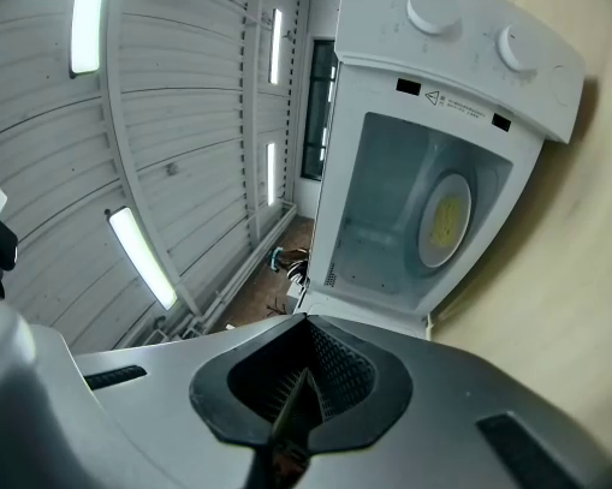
Question: Between pixel <250, 365> and pixel <328, 221>, which is further from where the shot was taken? Tell me briefly.
Answer: Pixel <328, 221> lies farther out.

Question: Is the separation between pixel <397, 212> and the camera under 0.22 meters?
Answer: no

Question: quick q: pixel <378, 176> under 0.85 meters from the cam?
Answer: yes

Question: How far into the scene is pixel <325, 207>, counting from the camera? Tell me briefly.
Answer: 0.208 meters or so.

Question: How big is the depth gap between pixel <370, 186> and pixel <391, 155>? Tell me briefly.
Answer: The gap is 0.052 meters.

